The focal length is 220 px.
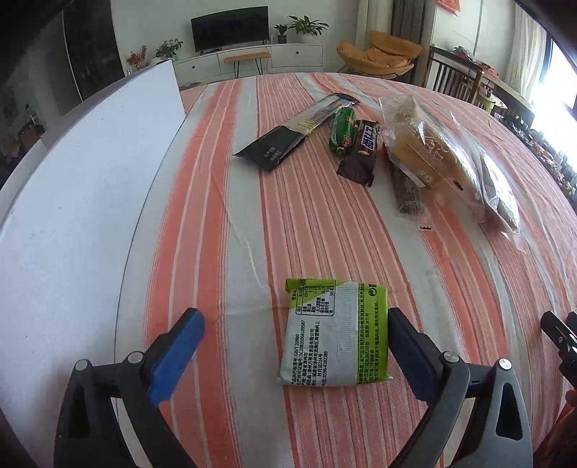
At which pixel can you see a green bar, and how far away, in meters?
(342, 131), 0.185 meters

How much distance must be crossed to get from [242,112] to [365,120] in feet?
0.53

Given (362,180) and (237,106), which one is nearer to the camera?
(362,180)

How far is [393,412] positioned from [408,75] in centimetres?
284.5

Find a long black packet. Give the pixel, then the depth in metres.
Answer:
(295, 133), 0.199 metres

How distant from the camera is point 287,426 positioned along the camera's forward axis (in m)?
0.08

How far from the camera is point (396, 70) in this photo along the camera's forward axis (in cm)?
123.7

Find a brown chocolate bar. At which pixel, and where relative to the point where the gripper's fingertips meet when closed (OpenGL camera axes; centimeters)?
(362, 151), offset (6.0, 11.7, -3.9)

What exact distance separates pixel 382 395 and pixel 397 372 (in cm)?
1.5

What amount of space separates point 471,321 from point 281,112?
0.30m

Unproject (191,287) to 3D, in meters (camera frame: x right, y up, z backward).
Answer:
(-0.062, -0.024, -0.125)

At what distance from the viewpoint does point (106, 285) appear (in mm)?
110

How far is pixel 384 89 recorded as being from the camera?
13.60 inches

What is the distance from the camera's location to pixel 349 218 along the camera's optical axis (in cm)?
15.2

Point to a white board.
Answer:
(72, 216)

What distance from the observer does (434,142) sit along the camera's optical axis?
0.400ft

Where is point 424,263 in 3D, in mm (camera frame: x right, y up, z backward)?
(90, -11, -132)

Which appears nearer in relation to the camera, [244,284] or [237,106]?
[244,284]

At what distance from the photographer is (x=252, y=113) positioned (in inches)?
9.97

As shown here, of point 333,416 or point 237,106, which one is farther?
point 237,106

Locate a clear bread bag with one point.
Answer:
[432,151]

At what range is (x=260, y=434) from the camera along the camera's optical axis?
0.08 meters
